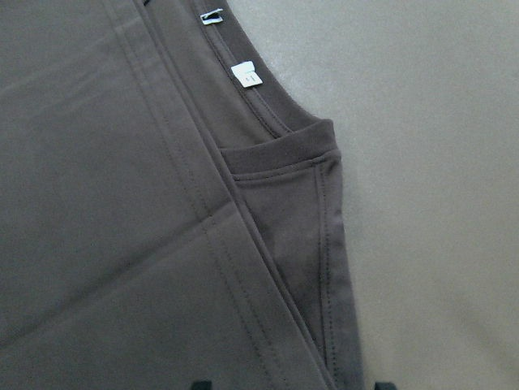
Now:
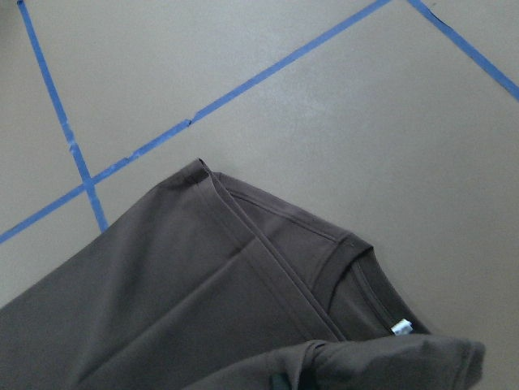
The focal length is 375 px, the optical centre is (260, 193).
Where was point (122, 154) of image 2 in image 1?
out of view
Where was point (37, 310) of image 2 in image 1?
out of view
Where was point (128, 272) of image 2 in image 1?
out of view
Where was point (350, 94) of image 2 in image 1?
out of view
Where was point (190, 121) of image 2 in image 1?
out of view
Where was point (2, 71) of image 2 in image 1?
out of view
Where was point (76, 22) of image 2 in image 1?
out of view
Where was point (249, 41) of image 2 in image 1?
out of view
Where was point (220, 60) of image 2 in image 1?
out of view
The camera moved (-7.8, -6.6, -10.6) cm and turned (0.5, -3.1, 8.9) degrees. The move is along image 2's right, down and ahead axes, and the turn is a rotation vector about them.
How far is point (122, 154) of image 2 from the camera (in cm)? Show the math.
In image 1: out of view, so can't triangulate
Depth ≈ 40.4 cm
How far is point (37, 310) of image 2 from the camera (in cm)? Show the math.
In image 1: out of view, so can't triangulate
Depth ≈ 36.0 cm
